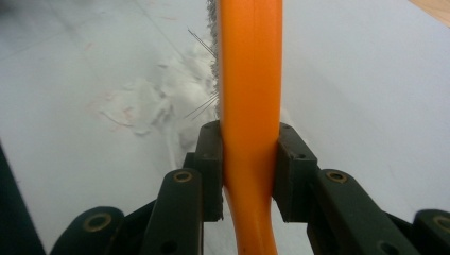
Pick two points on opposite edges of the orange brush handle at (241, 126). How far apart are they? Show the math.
True span: about 2.2 cm
Opposite edges: (221, 126), (278, 126)
Apparent span = 278 - 221 = 57 px
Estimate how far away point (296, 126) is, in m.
0.234
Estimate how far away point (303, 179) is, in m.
0.076
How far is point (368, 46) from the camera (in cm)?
27.7
